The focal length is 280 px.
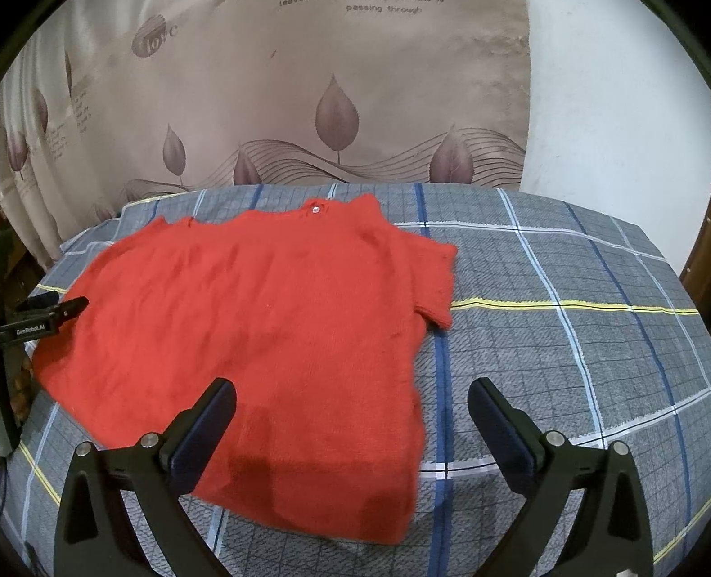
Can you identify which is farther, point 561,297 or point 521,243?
point 521,243

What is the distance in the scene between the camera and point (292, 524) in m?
0.085

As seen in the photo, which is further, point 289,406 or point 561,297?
point 561,297

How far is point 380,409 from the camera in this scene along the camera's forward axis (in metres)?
0.120

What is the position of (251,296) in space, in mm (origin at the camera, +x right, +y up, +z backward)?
(-67, -5, -172)

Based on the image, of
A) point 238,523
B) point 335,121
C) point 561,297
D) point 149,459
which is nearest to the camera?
point 149,459

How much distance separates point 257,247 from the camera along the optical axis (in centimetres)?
22.2

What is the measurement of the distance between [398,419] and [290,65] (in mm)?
343

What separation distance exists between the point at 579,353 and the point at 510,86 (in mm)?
287

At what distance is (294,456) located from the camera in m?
0.110

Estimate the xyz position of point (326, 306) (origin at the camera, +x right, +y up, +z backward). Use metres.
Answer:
(-0.018, -0.011, -0.167)

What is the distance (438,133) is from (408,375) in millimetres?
281

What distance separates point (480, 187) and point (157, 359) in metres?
0.368

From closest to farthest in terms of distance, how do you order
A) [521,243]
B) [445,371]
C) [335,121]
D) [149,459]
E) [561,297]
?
[149,459] → [445,371] → [561,297] → [521,243] → [335,121]

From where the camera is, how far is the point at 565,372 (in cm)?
13.4

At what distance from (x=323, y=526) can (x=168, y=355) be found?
0.483 feet

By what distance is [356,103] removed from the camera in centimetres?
26.1

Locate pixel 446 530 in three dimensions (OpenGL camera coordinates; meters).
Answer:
(0.041, -0.107, -0.083)

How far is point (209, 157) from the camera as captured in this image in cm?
34.8

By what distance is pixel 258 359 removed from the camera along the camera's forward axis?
0.149 meters

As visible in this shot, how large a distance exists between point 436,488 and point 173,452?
0.110 metres

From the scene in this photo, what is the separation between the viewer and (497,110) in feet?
0.798
